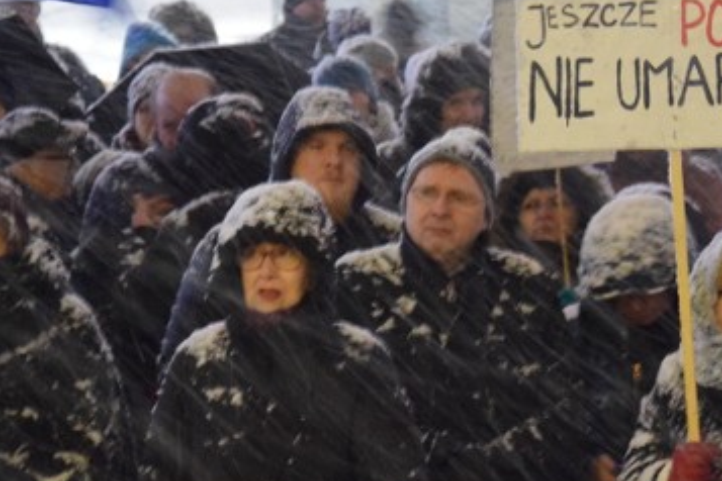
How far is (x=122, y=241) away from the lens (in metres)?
7.50

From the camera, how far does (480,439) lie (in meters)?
6.04

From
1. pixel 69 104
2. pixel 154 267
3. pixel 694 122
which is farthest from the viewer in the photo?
pixel 69 104

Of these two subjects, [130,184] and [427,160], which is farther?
[130,184]

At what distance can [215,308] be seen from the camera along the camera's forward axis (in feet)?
18.0

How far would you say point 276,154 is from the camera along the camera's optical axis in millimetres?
7028

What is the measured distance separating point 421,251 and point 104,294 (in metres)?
1.54

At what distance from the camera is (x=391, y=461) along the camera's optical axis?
520 centimetres

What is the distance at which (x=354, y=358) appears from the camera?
525 cm

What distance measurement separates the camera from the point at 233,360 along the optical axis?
17.3 feet

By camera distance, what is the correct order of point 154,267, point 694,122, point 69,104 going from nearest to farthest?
point 694,122
point 154,267
point 69,104

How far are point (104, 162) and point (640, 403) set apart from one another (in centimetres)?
288

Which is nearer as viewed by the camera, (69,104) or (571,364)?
(571,364)

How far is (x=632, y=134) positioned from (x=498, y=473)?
0.90 m

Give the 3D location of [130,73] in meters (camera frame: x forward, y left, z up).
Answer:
(10.63, 0.95, 0.69)

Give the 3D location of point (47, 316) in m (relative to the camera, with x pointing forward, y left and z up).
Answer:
(5.89, 0.72, -0.17)

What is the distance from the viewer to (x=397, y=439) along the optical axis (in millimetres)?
5230

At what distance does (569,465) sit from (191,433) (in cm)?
116

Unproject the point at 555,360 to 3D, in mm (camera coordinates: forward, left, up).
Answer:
(6086, -465, -289)

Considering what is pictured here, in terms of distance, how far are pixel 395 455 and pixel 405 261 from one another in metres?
1.05

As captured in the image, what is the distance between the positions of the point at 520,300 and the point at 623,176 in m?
2.58

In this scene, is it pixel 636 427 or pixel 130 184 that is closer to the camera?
pixel 636 427

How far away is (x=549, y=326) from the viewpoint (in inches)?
241
